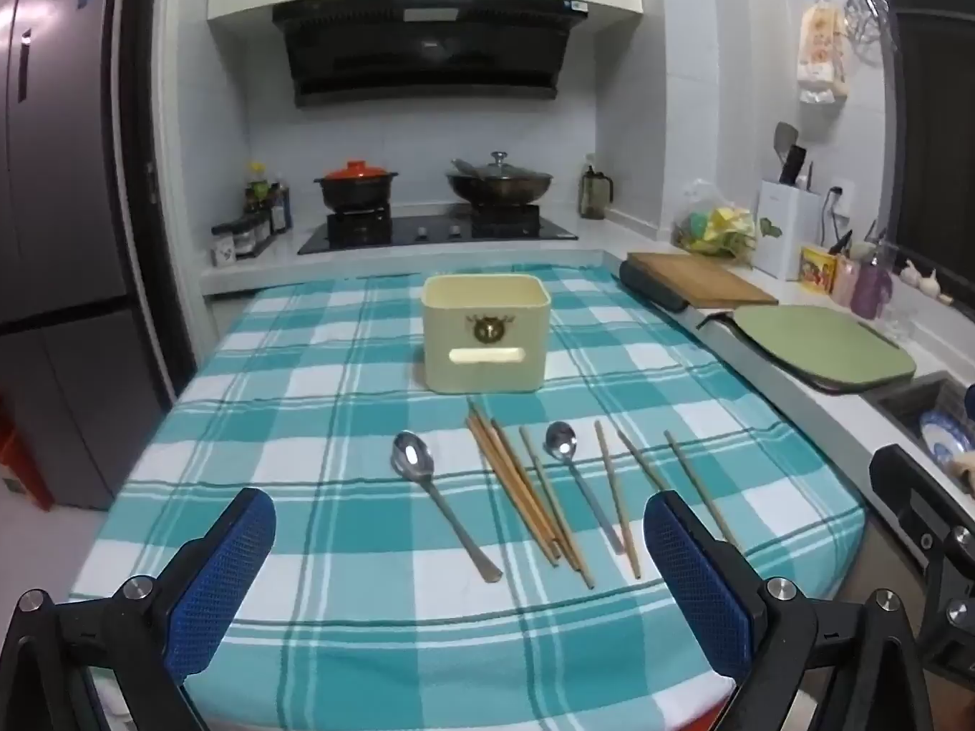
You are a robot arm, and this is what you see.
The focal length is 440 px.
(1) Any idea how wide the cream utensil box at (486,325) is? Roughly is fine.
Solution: 155 millimeters.
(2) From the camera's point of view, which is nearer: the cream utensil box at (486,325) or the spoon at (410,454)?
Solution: The spoon.
